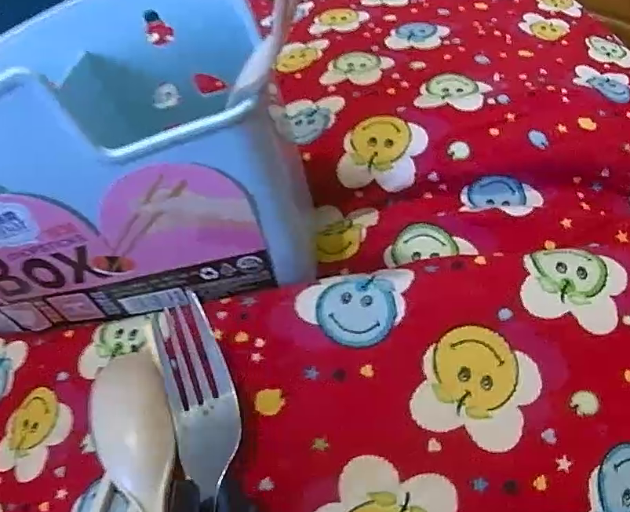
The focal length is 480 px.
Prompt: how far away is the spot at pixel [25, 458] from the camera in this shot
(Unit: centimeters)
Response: about 14.4 cm

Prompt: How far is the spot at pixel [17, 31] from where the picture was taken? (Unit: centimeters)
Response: about 14.5 cm

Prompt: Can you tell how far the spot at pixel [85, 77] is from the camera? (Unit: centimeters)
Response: about 15.2 cm

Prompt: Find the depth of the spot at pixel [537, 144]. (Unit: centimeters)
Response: about 18.9 cm

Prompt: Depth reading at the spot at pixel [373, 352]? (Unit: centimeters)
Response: about 14.3 cm

